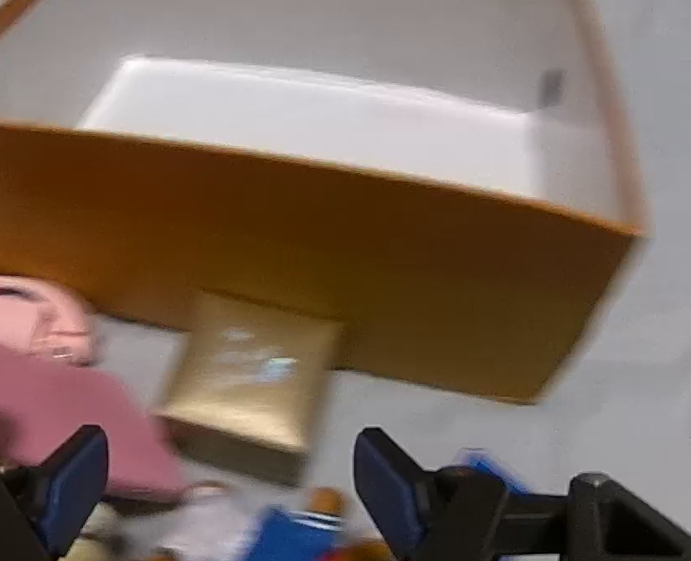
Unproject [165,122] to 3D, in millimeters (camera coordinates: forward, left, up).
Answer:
(356, 106, 96)

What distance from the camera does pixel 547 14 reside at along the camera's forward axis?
1.055 ft

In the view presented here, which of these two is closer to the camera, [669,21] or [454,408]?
[454,408]

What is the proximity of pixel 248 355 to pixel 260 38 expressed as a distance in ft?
0.745

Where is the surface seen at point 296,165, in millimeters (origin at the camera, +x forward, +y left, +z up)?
(177, 14, 33)

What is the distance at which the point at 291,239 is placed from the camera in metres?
0.203

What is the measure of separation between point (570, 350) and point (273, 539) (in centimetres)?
12.6

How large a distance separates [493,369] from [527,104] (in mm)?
206

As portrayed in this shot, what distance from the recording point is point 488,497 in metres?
0.088

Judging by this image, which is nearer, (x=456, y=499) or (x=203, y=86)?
(x=456, y=499)

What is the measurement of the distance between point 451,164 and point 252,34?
5.68 inches

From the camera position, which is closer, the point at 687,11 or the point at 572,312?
the point at 572,312

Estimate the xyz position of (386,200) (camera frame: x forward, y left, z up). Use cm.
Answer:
(18.1, -1.2, 2.3)

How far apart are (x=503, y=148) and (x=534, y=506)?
0.305 m

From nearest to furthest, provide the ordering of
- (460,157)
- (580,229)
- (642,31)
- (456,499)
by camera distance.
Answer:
(456,499)
(580,229)
(460,157)
(642,31)

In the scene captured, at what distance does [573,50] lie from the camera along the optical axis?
306 millimetres

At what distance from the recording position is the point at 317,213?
0.626ft

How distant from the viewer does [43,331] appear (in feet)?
0.800

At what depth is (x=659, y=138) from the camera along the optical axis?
1.307 feet

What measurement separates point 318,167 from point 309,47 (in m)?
0.219

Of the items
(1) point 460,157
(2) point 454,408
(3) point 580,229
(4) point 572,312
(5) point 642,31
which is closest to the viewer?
(3) point 580,229

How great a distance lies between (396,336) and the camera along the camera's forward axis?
0.778ft

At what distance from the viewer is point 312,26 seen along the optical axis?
352 millimetres
